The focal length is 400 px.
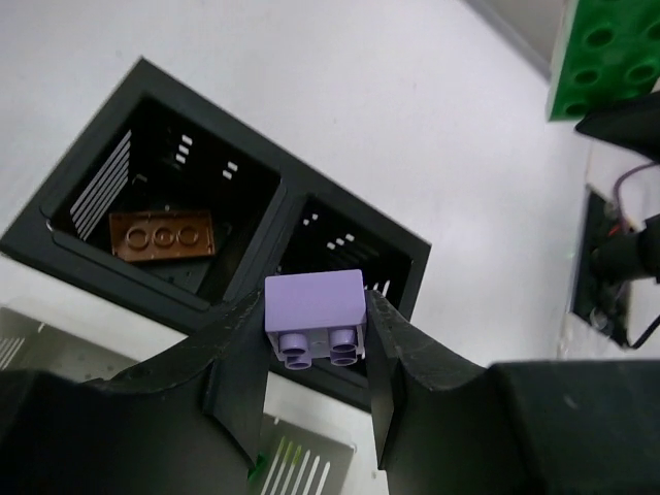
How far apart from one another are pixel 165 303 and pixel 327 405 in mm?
92

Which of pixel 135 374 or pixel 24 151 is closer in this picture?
pixel 135 374

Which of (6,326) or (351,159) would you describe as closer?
(6,326)

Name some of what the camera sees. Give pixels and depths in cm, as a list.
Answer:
- purple brick (315, 309): 12.4 cm
- orange brick (163, 235): 26.9 cm
- black bins (340, 248): 27.9 cm

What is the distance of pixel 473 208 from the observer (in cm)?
46.5

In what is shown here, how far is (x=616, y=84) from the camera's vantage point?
14.1 cm

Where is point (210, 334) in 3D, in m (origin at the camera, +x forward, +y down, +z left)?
(0.099, 0.020, 0.030)

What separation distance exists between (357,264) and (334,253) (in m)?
0.019

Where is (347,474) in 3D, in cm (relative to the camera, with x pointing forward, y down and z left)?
(19.8, 10.9, -0.7)

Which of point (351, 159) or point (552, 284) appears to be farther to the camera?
point (552, 284)

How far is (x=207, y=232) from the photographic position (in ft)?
0.929

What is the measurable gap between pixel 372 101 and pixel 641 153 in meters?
0.300

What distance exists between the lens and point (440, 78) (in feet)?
1.578

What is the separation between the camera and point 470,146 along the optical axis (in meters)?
0.483

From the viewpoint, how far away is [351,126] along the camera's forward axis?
40.3cm

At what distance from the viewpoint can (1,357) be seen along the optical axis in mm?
194

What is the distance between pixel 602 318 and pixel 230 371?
0.587 meters

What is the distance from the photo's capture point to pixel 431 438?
0.055 metres
